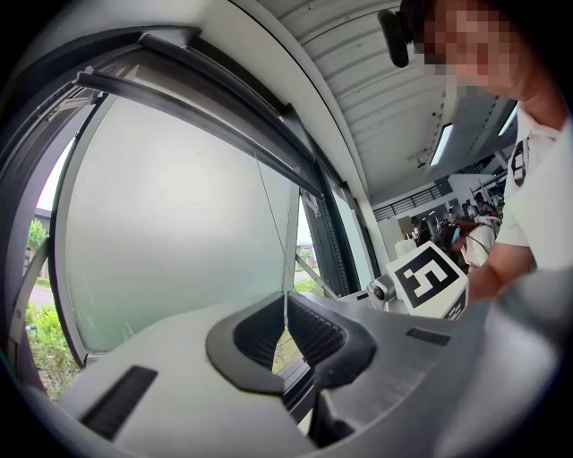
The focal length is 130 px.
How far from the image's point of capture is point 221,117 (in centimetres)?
36.3

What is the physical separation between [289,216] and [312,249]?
0.20m

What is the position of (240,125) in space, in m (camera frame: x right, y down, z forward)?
(-0.160, -0.368, 0.409)

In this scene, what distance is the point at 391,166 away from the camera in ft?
7.87

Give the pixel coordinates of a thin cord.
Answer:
(276, 227)

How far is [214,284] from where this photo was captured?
372mm

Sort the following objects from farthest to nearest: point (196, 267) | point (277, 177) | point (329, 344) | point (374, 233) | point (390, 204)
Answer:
point (390, 204)
point (374, 233)
point (277, 177)
point (196, 267)
point (329, 344)

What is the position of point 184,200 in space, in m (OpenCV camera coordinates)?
(-0.272, -0.072, 0.317)

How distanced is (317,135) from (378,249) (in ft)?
8.40

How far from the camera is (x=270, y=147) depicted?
0.54 m

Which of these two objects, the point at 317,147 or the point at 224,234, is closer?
the point at 224,234

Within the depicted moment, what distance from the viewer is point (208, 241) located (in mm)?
369

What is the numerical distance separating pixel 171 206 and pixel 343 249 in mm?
615

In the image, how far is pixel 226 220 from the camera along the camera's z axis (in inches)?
16.50

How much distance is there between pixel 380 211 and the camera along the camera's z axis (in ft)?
12.91

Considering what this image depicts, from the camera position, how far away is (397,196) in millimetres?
3595

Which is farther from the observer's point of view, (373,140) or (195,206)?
(373,140)

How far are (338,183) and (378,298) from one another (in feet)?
7.90
